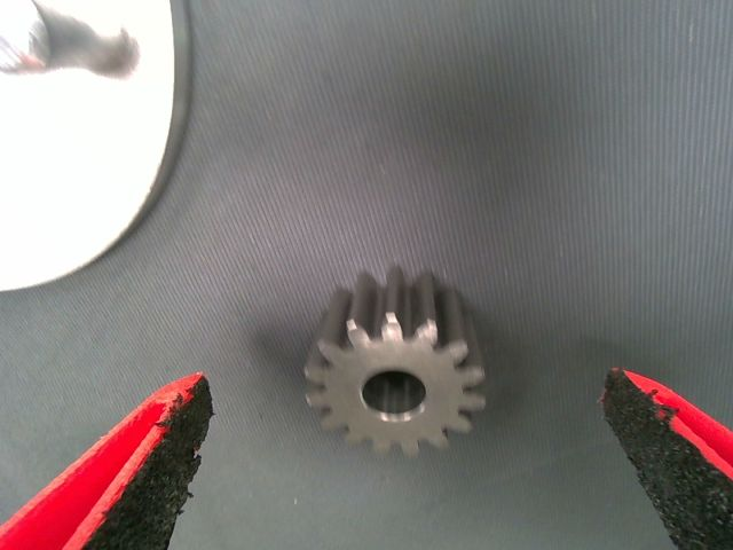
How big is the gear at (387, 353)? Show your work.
True size ≈ 4.6 cm
Edge pixels: (369, 275), (412, 455)
Apparent size = √((412 − 369)² + (455 − 275)²) = 185 px
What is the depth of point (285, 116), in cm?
9.8
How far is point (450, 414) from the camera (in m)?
0.100
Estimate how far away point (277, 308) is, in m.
0.123
